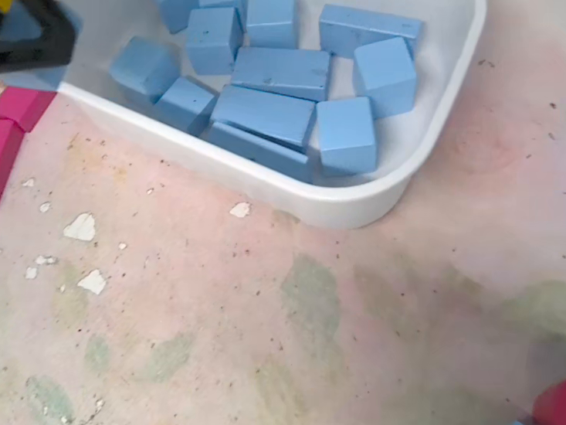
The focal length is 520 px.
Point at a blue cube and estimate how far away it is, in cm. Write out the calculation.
Position in the image: (384, 61)
Edges: (355, 85), (415, 71)
Span in the image = √((415 - 355)² + (85 - 71)²) = 62 px
True span ≈ 3.4 cm
Distance from the camera = focal length · true span / span in the image = 520 · 3.4 / 62 = 28.5 cm
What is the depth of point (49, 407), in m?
0.278
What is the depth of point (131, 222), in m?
0.322
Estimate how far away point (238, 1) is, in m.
0.353
